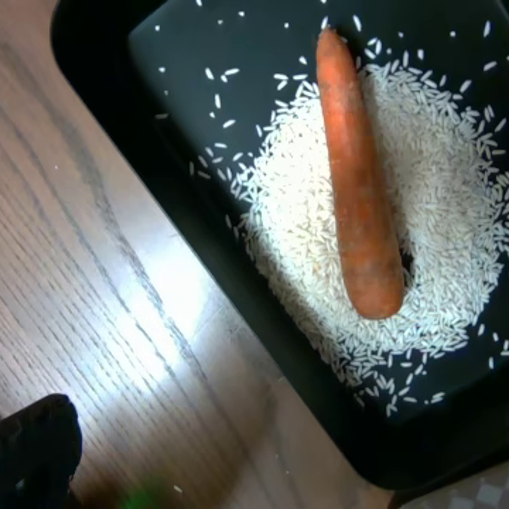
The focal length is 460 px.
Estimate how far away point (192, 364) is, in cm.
26.0
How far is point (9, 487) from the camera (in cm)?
7.4
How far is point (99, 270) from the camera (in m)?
0.253
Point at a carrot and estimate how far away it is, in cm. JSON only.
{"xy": [366, 239], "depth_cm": 20.9}
